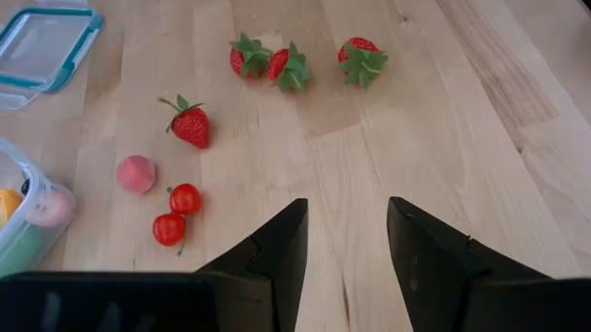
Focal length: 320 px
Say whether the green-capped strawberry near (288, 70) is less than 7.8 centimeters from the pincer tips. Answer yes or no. no
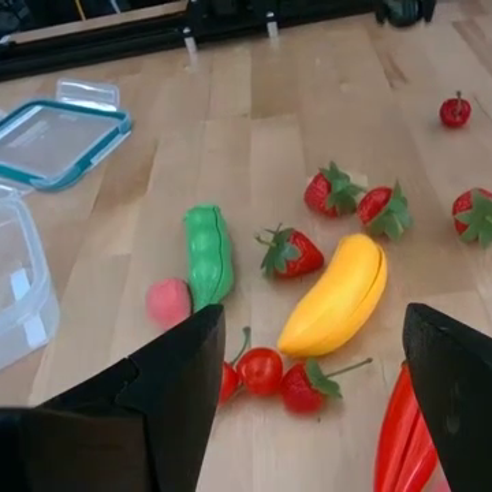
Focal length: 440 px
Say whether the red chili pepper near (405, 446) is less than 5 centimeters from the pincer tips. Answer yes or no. no
